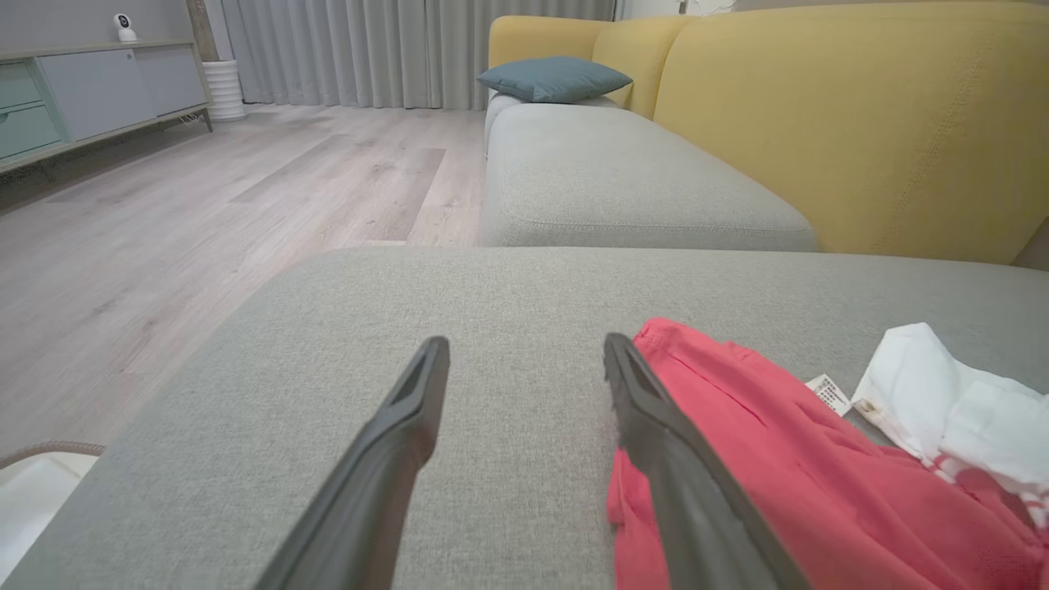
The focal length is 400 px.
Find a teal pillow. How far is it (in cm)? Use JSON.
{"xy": [559, 79], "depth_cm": 152.4}
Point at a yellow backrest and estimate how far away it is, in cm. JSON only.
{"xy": [869, 103], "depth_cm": 60.9}
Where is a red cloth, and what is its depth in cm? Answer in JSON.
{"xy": [879, 527], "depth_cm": 15.1}
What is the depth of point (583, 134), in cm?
99.2
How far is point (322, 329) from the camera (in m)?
0.317
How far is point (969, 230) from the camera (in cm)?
57.5
